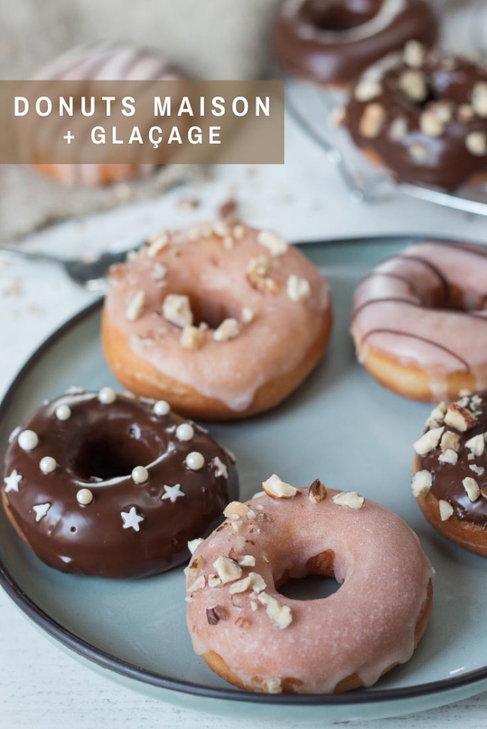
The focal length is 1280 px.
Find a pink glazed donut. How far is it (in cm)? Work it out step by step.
Pixel: (313, 626)
Opposite edges: (188, 602), (429, 580)
Size in pixels = sqrt((429 - 188)^2 + (602 - 580)^2) = 242 px
Real size ≈ 8.3 cm
Depth = focal length * real size / size in pixels = 1280 * 8.3 / 242 = 43.9 cm
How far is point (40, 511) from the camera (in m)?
0.47
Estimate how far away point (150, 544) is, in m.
0.47
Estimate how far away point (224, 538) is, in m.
0.46
